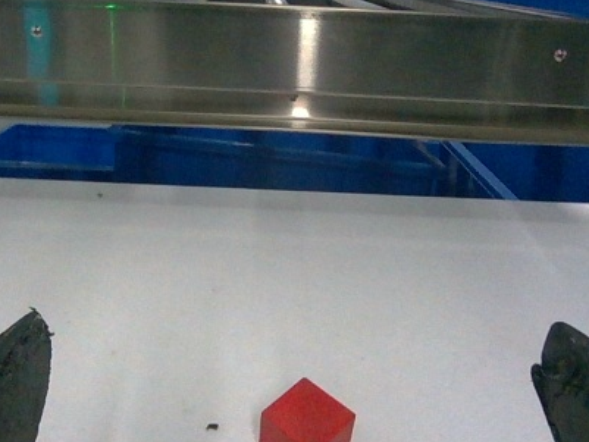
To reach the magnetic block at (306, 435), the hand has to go right.
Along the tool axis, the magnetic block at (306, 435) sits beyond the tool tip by 4.7 inches.
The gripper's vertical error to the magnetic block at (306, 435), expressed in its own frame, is 7.0 inches down.
